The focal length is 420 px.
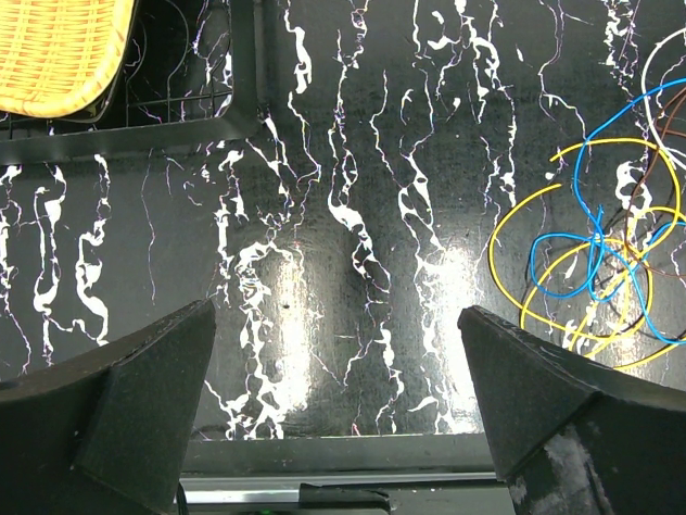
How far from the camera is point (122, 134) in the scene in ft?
0.945

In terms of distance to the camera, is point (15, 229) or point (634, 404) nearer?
point (634, 404)

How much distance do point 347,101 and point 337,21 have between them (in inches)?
2.53

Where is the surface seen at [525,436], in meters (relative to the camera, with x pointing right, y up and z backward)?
(0.044, -0.043, -0.100)

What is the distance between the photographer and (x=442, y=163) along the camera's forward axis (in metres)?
0.327

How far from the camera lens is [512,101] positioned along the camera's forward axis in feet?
1.058

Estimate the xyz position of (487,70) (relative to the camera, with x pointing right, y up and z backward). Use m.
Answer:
(0.112, 0.144, -0.324)

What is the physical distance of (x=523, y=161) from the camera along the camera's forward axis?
1.057 feet

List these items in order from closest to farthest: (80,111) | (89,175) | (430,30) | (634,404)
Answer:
1. (634,404)
2. (80,111)
3. (430,30)
4. (89,175)

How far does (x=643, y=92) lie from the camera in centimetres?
31.2

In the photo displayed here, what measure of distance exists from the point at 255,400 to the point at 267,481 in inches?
2.79

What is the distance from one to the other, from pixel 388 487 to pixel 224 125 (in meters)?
0.300

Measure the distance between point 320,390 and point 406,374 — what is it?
69mm

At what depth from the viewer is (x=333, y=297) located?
1.096ft

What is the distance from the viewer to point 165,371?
0.345 ft

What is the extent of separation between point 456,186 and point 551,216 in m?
0.076

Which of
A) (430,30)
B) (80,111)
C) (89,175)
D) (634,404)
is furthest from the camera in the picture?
(89,175)

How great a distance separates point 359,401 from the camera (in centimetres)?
33.4

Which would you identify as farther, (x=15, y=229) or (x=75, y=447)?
(x=15, y=229)

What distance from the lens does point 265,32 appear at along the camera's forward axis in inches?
13.26

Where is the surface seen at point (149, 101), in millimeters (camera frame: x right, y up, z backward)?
(-157, 126, -342)

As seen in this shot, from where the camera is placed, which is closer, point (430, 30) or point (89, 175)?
point (430, 30)

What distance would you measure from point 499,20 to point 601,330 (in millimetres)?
251
